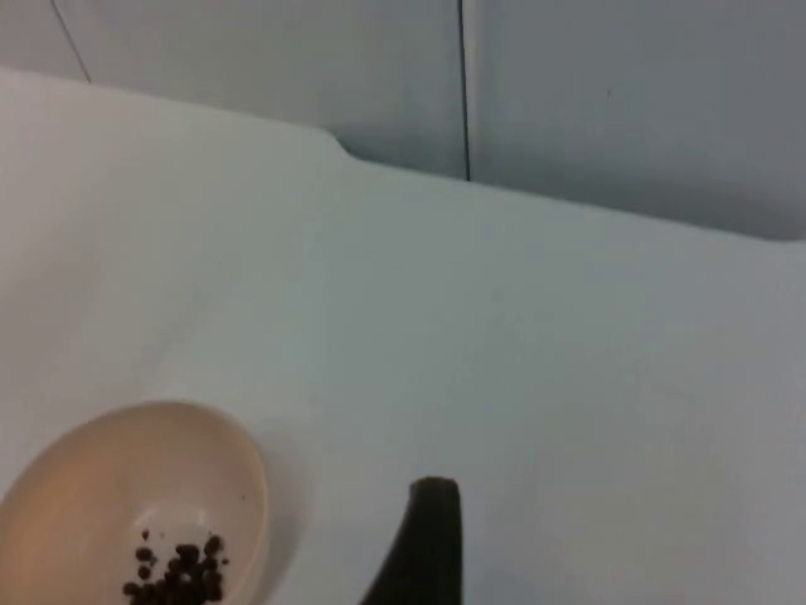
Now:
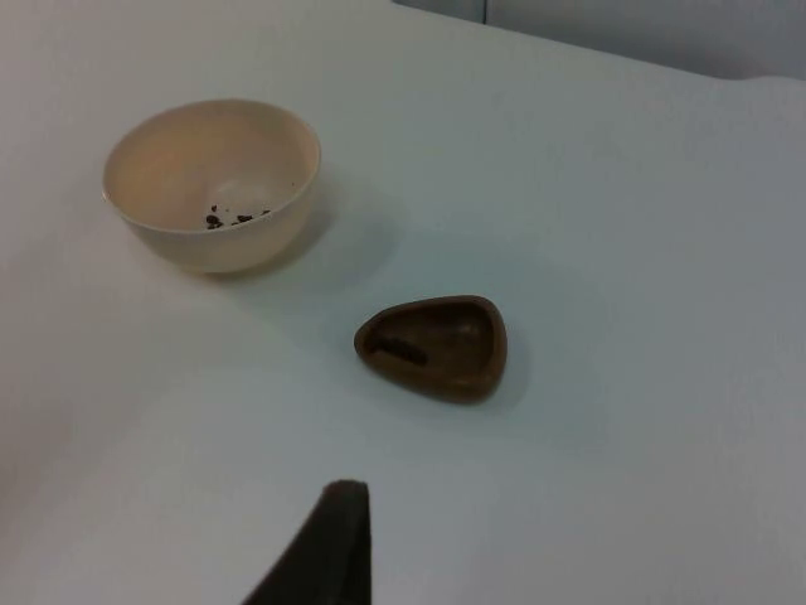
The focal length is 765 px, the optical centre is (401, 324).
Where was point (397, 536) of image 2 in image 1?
out of view
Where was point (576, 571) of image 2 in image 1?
out of view
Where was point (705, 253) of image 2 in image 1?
[796, 556]
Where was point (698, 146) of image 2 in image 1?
[757, 366]
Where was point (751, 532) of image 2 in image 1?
out of view
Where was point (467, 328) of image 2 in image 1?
out of view
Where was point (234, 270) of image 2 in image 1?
out of view
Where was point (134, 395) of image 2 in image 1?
out of view
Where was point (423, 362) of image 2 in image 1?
out of view
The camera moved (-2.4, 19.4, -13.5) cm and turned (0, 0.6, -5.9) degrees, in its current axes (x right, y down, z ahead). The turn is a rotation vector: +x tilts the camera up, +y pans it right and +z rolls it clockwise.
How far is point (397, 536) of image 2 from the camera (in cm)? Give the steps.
Match in image 1: out of view, so can't triangulate
Estimated depth ≈ 41.5 cm
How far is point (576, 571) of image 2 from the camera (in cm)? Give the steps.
Match in image 1: out of view, so can't triangulate
Estimated depth ≈ 39.9 cm
